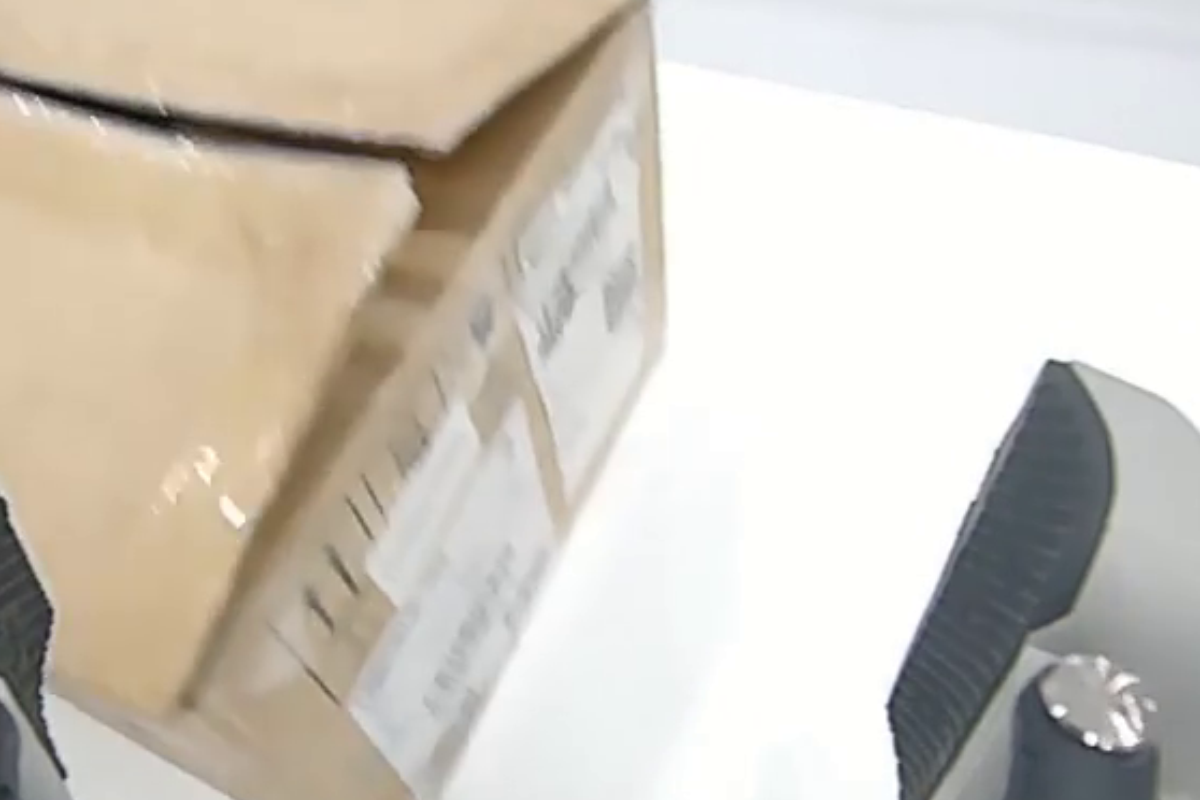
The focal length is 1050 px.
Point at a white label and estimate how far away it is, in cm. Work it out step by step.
Position in the image: (444, 652)
Opposite edges: (385, 757), (539, 471)
Apparent size = sqrt((539 - 385)^2 + (757 - 471)^2) = 325 px
Real size: about 9.4 cm
Distance = focal length * real size / apparent size = 1050 * 9.4 / 325 = 30.4 cm
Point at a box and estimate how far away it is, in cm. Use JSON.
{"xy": [280, 265], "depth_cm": 24.4}
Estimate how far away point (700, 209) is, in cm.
46.3
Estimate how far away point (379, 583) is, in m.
0.255
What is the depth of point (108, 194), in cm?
26.6
